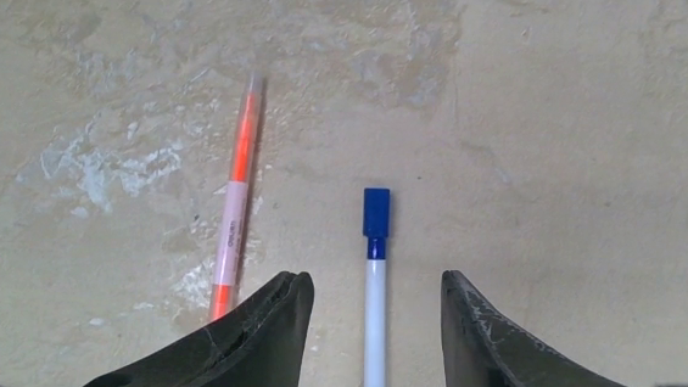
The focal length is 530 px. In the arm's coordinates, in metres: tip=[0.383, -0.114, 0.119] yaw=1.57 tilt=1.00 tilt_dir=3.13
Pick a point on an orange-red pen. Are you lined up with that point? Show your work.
Orange-red pen: at (238, 190)
Where the gripper would land if lowered vertically: (379, 280)
Offset right in the image ≈ -0.069 m
Offset up in the image ≈ 0.042 m
Image right, in the arm's axes = (cos(yaw), sin(yaw)) = (cos(1.57), sin(1.57)) = (0.001, 1.000)
Image up, in the arm's axes = (-sin(yaw), cos(yaw)) = (-1.000, 0.001)
Move = offset right · image right + offset up · image up = -0.069 · (0.001, 1.000) + 0.042 · (-1.000, 0.001) = (-0.042, -0.069) m
Goal = tip + move = (0.383, -0.114) + (-0.042, -0.069) = (0.341, -0.183) m
Distance to move = √((-0.042)² + (-0.069)²) = 0.081 m
Lined up (within 0.02 m)? 0.081 ≥ 0.02, so no
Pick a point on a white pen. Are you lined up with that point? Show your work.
White pen: at (373, 324)
Where the gripper would land if lowered vertically: (379, 280)
Offset right in the image ≈ -0.003 m
Offset up in the image ≈ -0.020 m
Image right, in the arm's axes = (cos(yaw), sin(yaw)) = (cos(1.57), sin(1.57)) = (0.001, 1.000)
Image up, in the arm's axes = (-sin(yaw), cos(yaw)) = (-1.000, 0.001)
Move = offset right · image right + offset up · image up = -0.003 · (0.001, 1.000) + (-0.020) · (-1.000, 0.001) = (0.020, -0.003) m
Goal = tip + move = (0.383, -0.114) + (0.020, -0.003) = (0.403, -0.117) m
Distance to move = √(0.020² + (-0.003)²) = 0.02022 m
Lined up (within 0.02 m)? 0.02022 ≥ 0.02, so no
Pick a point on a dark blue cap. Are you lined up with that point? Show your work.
Dark blue cap: at (376, 211)
Where the gripper would land if lowered vertically: (379, 280)
Offset right in the image ≈ -0.002 m
Offset up in the image ≈ 0.032 m
Image right, in the arm's axes = (cos(yaw), sin(yaw)) = (cos(1.57), sin(1.57)) = (0.001, 1.000)
Image up, in the arm's axes = (-sin(yaw), cos(yaw)) = (-1.000, 0.001)
Move = offset right · image right + offset up · image up = -0.002 · (0.001, 1.000) + 0.032 · (-1.000, 0.001) = (-0.032, -0.002) m
Goal = tip + move = (0.383, -0.114) + (-0.032, -0.002) = (0.351, -0.116) m
Distance to move = √((-0.032)² + (-0.002)²) = 0.032 m
Lined up (within 0.02 m)? 0.032 ≥ 0.02, so no
